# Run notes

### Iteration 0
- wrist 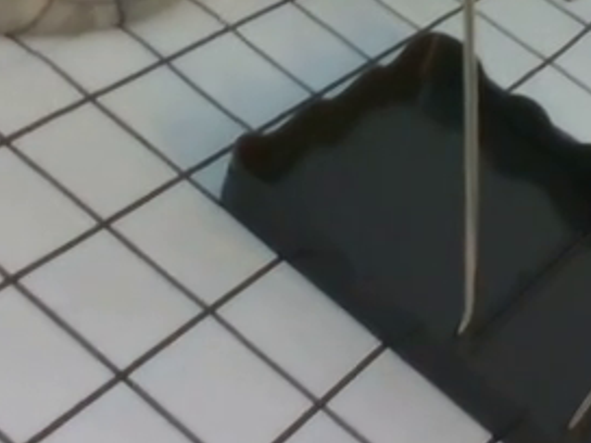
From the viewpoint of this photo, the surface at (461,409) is 44.1 cm away.
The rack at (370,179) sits 50.8 cm from the camera.
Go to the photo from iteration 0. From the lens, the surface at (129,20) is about 53.0 cm away.

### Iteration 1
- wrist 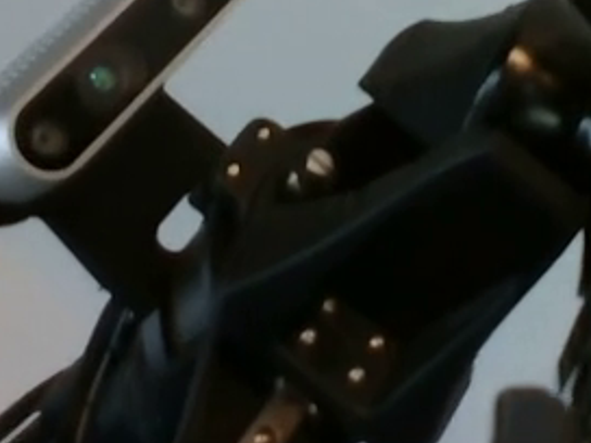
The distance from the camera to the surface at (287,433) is 25.6 cm.
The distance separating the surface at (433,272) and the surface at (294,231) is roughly 2.8 cm.

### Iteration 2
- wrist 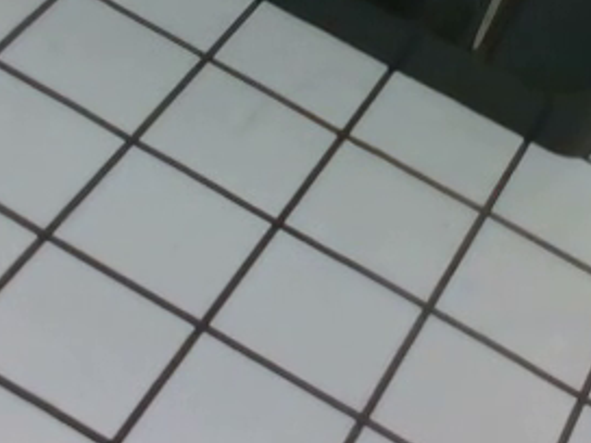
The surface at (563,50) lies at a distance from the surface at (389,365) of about 13.7 cm.
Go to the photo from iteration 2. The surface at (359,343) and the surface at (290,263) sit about 3.0 cm from each other.
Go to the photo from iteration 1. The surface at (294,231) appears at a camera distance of 24.4 cm.
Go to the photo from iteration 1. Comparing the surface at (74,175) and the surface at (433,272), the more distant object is the surface at (74,175).
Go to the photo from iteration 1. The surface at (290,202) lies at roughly 26.4 cm from the camera.
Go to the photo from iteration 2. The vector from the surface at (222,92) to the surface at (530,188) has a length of 9.9 cm.
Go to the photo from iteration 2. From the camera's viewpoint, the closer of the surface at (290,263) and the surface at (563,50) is the surface at (290,263).
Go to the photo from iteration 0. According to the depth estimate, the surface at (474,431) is 43.8 cm from the camera.
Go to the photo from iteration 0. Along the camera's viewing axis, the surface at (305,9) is 57.6 cm out.
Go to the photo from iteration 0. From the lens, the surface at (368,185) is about 50.5 cm away.
